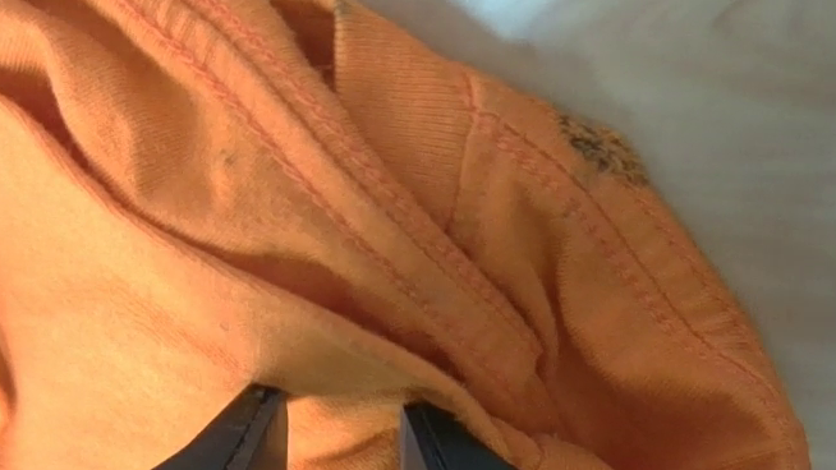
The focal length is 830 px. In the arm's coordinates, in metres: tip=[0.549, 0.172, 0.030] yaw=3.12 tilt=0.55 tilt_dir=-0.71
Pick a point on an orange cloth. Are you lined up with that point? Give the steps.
Orange cloth: pixel (95, 183)
Spot straight below the gripper: (339, 388)
Gap right in the image ≈ -0.045 m
Gap up in the image ≈ 0.034 m
Image right, in the arm's axes = (cos(yaw), sin(yaw)) = (cos(3.12), sin(3.12)) = (-1.000, 0.022)
Image up, in the arm's axes = (-sin(yaw), cos(yaw)) = (-0.022, -1.000)
Move = gap right × image right + gap up × image up = -0.045 × (-1.000, 0.022) + 0.034 × (-0.022, -1.000) = (0.044, -0.035) m
New position = tip + move = (0.549, 0.172) + (0.044, -0.035) = (0.593, 0.137) m
Distance to move = √(0.044² + (-0.035)²) = 0.056 m
Lined up (within 0.02 m)? 0.056 ≥ 0.02, so no
